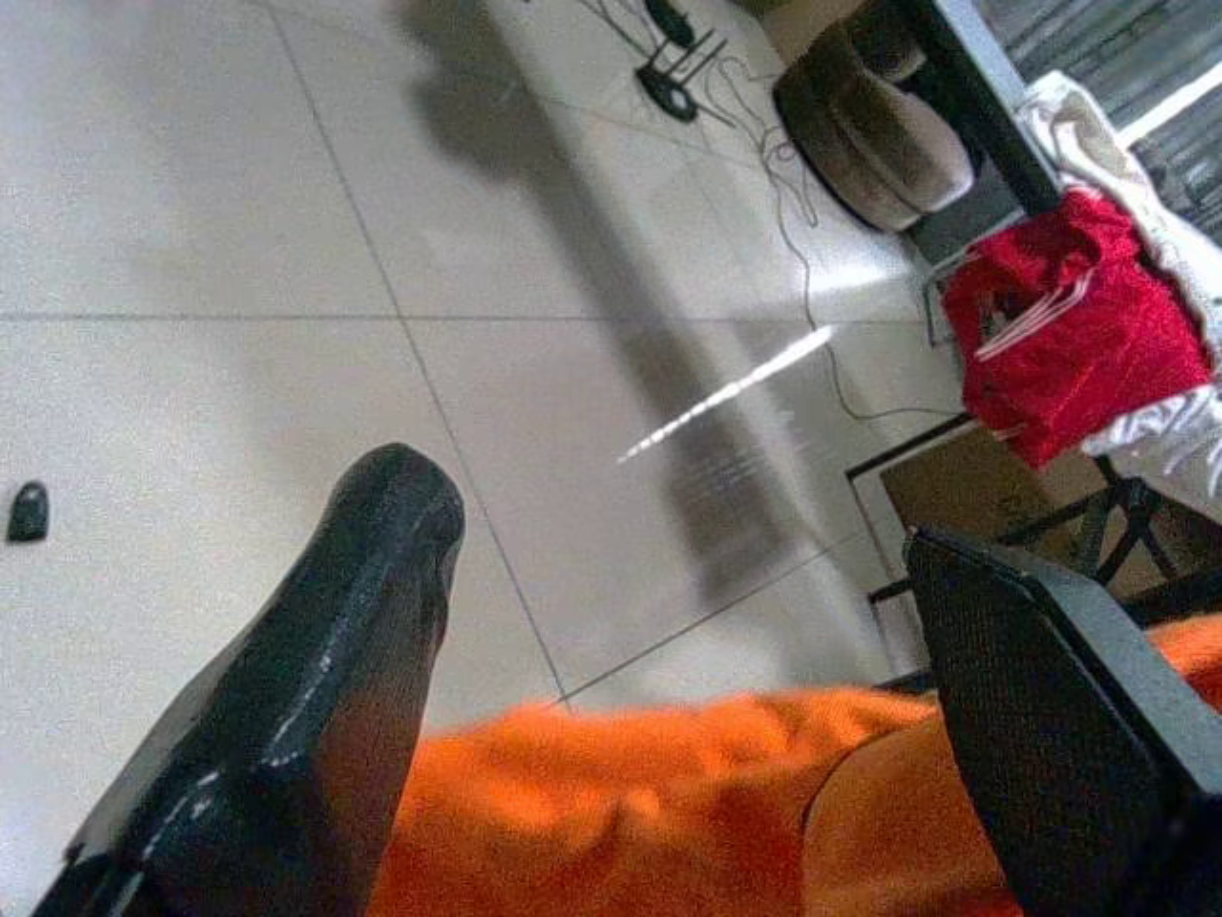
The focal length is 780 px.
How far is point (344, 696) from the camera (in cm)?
6.3
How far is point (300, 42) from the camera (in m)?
1.116
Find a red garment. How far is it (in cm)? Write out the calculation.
Position in the image: (1100, 342)
Edge pixels: (1011, 227), (1109, 422)
Span in pixels = √((1109 − 1011)² + (422 − 227)²) = 218 px
Actual span ≈ 21.5 cm
Depth = focal length × actual span ÷ span in pixels = 780 × 21.5 ÷ 218 = 76.9 cm
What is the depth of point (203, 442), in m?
0.774
